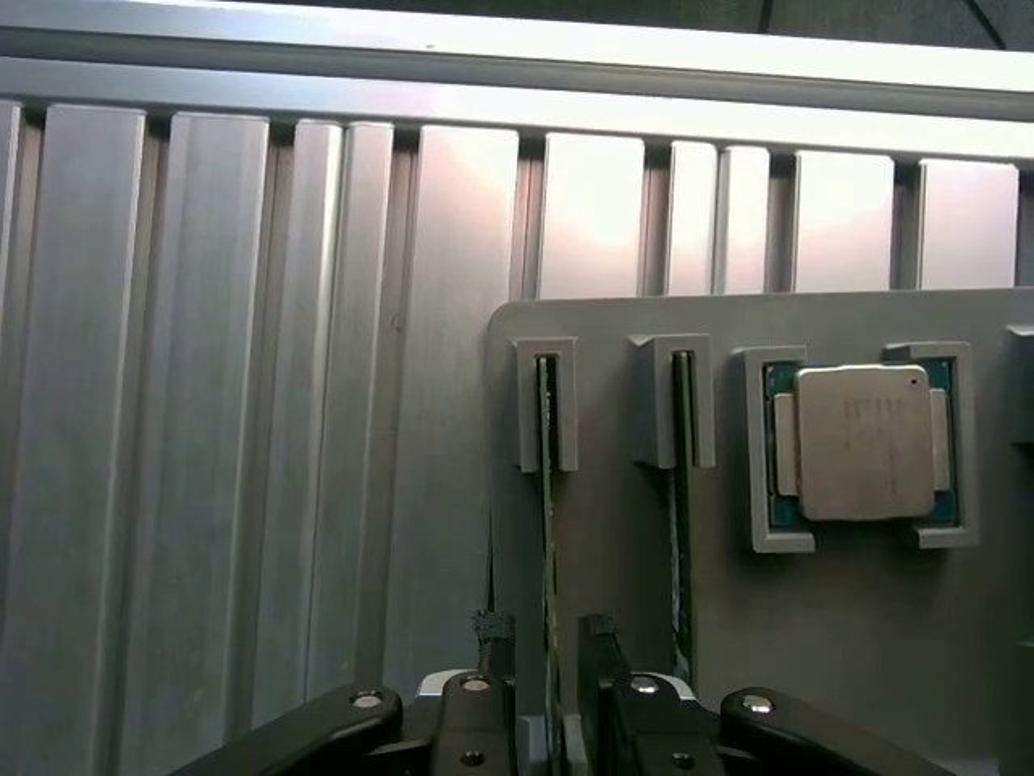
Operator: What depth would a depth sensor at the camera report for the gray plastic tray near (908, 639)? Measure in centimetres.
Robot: About 18.8cm.
